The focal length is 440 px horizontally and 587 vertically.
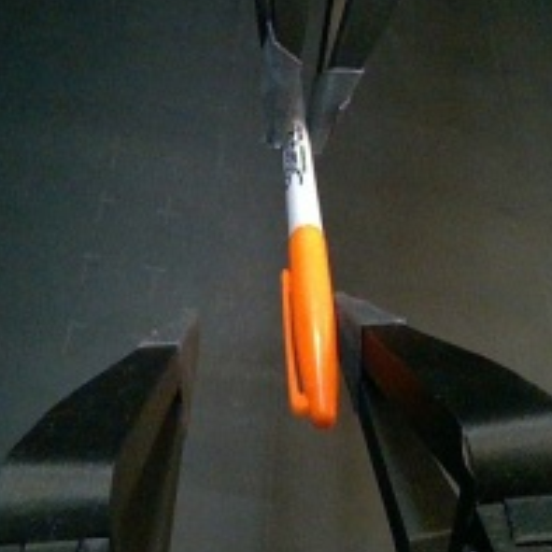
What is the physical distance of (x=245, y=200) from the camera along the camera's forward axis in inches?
14.25

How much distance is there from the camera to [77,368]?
29.3 cm

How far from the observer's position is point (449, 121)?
1.400 feet

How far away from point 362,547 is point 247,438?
0.086 metres

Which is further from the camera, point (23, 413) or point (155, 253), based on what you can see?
point (155, 253)

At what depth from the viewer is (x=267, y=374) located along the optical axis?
0.309m

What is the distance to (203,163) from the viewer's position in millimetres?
371

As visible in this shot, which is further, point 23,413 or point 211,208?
point 211,208

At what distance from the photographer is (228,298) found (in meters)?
0.327

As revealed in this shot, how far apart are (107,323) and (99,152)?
0.398ft

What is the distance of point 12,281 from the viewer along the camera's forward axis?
31.0cm

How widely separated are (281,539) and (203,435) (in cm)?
6.8

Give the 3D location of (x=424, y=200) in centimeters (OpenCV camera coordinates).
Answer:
(12.9, -4.9, 38.5)

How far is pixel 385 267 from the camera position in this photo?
35.4 cm

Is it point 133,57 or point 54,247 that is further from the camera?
point 133,57

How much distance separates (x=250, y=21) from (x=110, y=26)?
5.60 inches

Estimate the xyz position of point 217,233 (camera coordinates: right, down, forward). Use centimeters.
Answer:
(-4.7, -2.5, 34.7)

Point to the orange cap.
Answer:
(312, 337)
